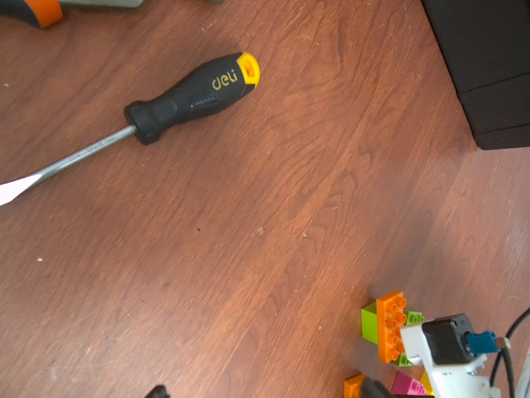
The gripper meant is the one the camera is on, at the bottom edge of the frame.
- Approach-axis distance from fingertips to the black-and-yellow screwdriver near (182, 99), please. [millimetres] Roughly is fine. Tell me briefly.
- 110 millimetres forward.
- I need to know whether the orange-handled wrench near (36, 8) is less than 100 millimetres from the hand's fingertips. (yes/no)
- no
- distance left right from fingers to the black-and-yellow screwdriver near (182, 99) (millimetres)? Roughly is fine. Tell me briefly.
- Looks like 51 millimetres to the left.
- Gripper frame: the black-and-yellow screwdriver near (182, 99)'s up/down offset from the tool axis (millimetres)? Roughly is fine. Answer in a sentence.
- It's 84 millimetres up.
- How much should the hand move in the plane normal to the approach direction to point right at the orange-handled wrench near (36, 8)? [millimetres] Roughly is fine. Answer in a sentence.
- Move the gripper 108 millimetres to the left and 120 millimetres up.
